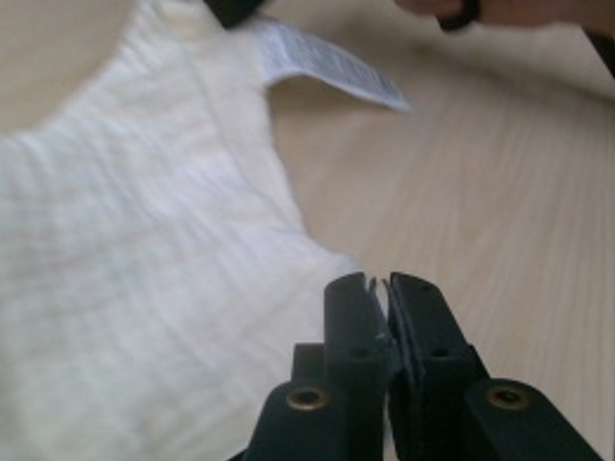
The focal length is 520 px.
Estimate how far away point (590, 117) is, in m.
0.317
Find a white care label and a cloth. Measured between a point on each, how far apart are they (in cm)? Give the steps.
White care label: at (296, 53), depth ~ 25.6 cm
Cloth: at (83, 273), depth ~ 16.9 cm
Difference in the image plane ~ 12.9 cm
Depth difference = 25.6 - 16.9 = 8.7 cm
Straight-line distance = sqrt(difference in the image plane**2 + depth difference**2) = sqrt(12.9**2 + 8.7**2) = 15.6 cm
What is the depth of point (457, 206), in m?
0.236
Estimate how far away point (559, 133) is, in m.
0.297
